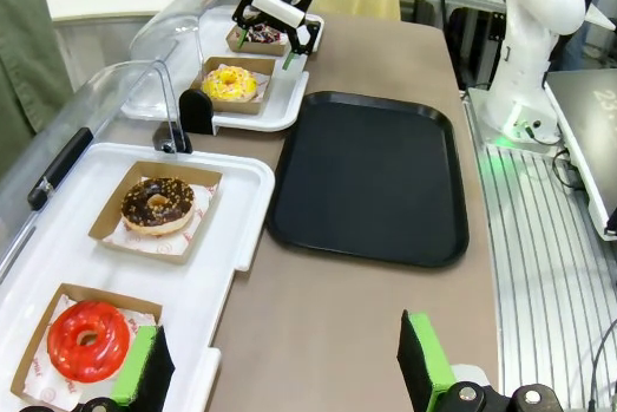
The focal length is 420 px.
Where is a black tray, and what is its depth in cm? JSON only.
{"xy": [371, 188], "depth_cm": 57.4}
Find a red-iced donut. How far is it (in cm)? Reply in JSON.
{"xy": [90, 338], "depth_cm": 40.8}
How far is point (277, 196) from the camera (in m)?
0.565
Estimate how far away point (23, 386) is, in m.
0.377
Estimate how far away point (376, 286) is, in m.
0.470
